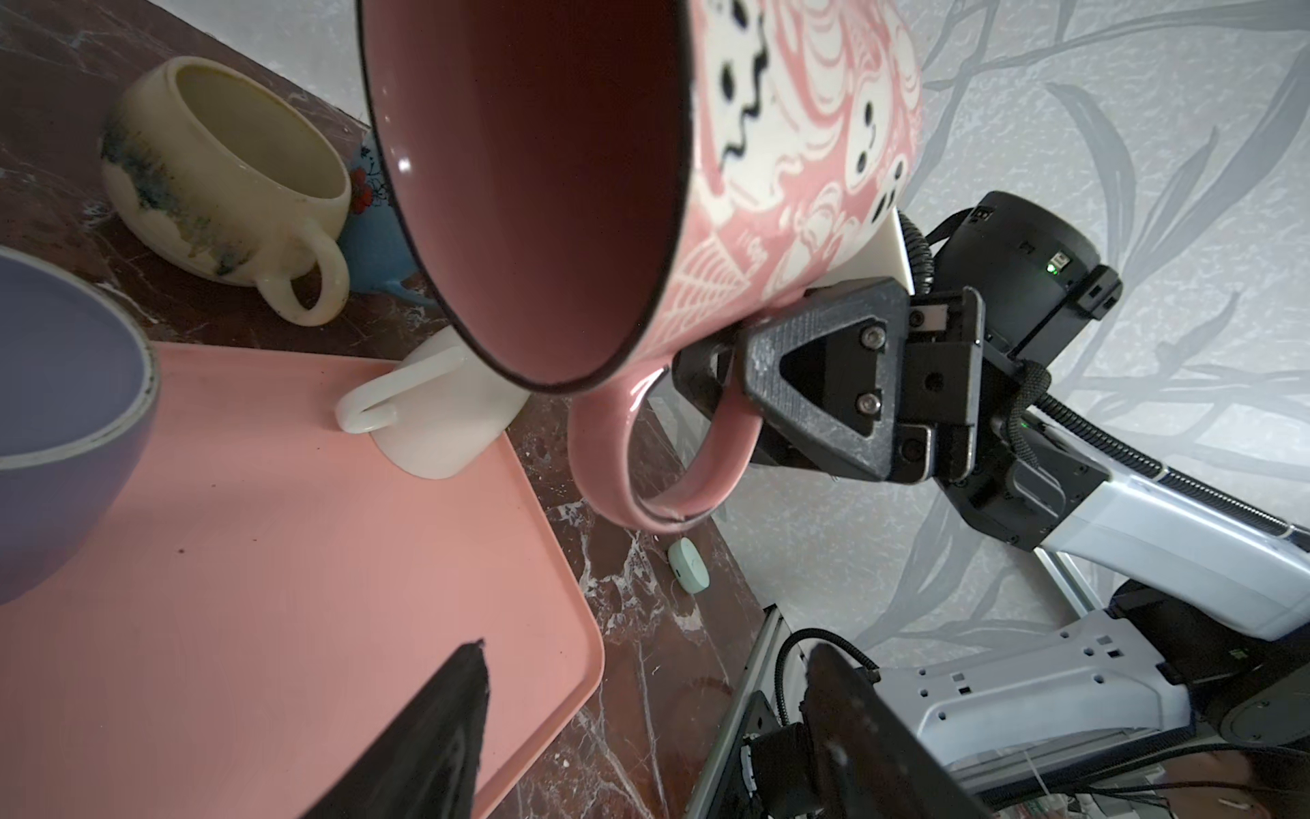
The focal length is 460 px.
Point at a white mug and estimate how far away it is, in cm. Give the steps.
Pixel: (447, 418)
Endpoints: (389, 372), (483, 450)
Apparent size = √((483 − 389)² + (450 − 372)²) = 122 px
Real size ≈ 7.8 cm
Depth = focal length × real size ÷ apparent size = 460 × 7.8 ÷ 122 = 29.4 cm
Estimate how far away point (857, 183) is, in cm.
10.1
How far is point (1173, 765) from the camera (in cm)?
49.9
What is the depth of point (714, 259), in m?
0.070
